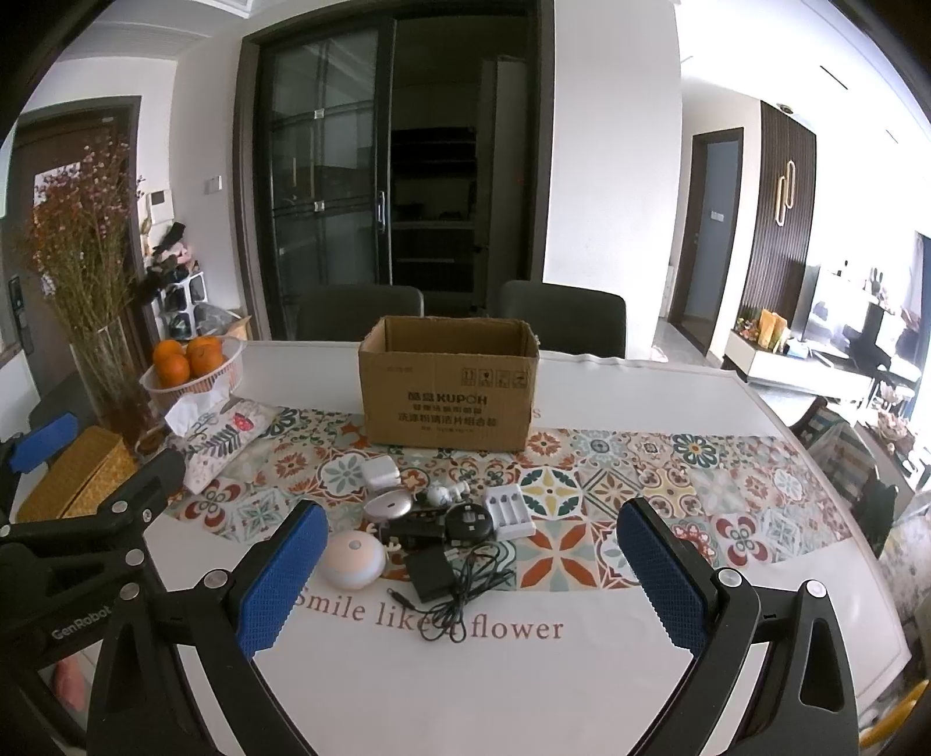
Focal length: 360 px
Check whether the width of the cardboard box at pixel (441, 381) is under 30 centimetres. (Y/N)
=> Y
